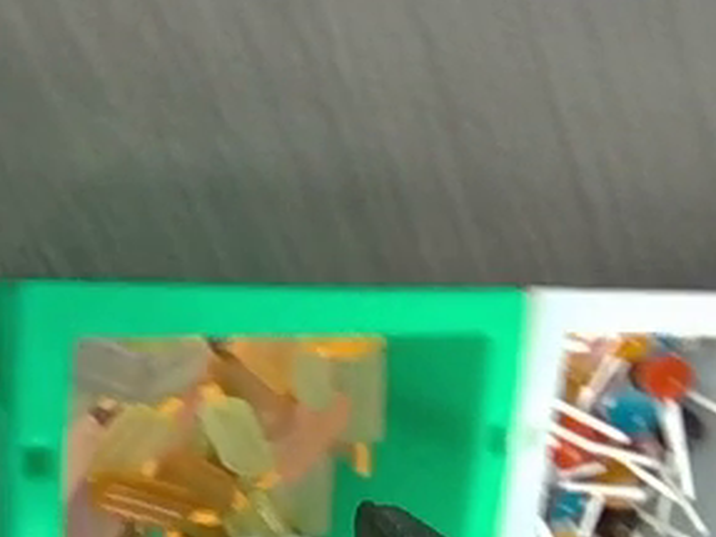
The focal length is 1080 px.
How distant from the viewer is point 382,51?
319 millimetres

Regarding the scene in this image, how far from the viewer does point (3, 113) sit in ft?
0.862

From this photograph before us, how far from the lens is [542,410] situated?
26.2 centimetres

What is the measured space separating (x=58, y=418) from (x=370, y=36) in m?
0.160

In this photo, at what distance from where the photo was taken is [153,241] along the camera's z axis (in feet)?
0.943

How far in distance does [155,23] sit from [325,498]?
134 mm

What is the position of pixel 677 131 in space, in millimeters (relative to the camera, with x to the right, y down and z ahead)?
(100, -43, 380)

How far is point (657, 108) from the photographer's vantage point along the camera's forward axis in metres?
0.375

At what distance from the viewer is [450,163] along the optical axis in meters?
0.335

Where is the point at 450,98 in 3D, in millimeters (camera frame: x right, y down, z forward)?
(25, -48, 332)

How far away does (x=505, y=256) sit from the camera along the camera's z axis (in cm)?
35.1

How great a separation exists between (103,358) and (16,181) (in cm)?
5.3

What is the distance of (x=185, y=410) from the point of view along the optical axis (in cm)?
27.0

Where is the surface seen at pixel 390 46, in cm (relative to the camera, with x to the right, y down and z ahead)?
(0.7, -6.2, 32.0)

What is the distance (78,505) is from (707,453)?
194 mm

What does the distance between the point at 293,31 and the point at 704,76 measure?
15.1cm

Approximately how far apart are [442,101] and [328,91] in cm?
3.8

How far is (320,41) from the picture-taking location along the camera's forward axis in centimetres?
30.8
